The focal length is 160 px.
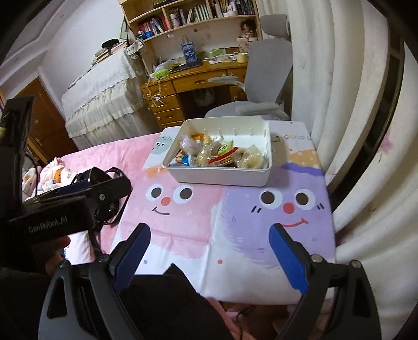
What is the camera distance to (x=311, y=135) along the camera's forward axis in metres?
0.520

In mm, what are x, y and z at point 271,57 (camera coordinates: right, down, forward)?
(354, -704, 669)

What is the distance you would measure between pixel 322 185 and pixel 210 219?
1.151ft

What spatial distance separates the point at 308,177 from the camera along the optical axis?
0.425 m

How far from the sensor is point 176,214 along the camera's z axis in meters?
0.458

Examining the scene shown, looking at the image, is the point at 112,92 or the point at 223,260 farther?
the point at 112,92

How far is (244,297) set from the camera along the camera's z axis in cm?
28.8

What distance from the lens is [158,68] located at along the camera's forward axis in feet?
3.954

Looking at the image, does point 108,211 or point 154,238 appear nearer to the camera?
point 154,238

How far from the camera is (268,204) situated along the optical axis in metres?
0.410

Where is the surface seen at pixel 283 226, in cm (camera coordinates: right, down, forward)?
(18.7, 11.7, 36.4)

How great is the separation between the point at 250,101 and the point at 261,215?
101.2 centimetres

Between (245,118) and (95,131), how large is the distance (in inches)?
77.80

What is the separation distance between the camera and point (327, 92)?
0.328 metres

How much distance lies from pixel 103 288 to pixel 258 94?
111.0 centimetres

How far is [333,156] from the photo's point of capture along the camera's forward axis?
0.381 metres

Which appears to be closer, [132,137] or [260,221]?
[260,221]
